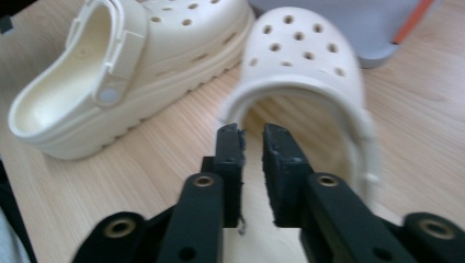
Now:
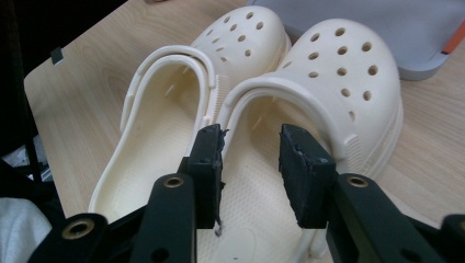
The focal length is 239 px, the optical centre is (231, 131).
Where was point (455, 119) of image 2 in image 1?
[398, 106]
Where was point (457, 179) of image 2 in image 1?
[393, 160]
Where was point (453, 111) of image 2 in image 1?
[397, 98]
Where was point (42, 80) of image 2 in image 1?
out of view
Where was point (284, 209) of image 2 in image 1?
hidden
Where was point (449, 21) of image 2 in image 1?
[400, 13]
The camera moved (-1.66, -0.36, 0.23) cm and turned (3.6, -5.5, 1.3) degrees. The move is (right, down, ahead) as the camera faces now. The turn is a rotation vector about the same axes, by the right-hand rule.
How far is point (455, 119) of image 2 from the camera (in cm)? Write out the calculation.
In image 1: (398, 106)
Lens distortion: small
Without the rotation = (398, 106) rotated by (-3.6, 5.5, -1.3) degrees = (433, 115)
Parallax in x = 433 - 455 = -22 px
Pixels from centre = 433 - 231 = 202 px
Depth = (focal length · move right - pixels from centre · move ahead) / parallax = (239 · (-1.66) - 202 · 0.23) / (-22) = (-396.74 - 46.46) / (-22) = -443.2 / (-22) = 20.1 cm
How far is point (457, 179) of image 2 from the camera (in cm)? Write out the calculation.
In image 1: (393, 160)
Lens distortion: small
Without the rotation = (393, 160) rotated by (-3.6, 5.5, -1.3) degrees = (432, 174)
Parallax in x = 432 - 457 = -25 px
Pixels from centre = 432 - 231 = 201 px
Depth = (focal length · move right - pixels from centre · move ahead) / parallax = (239 · (-1.66) - 201 · 0.23) / (-25) = (-396.74 - 46.23) / (-25) = -442.97 / (-25) = 17.7 cm
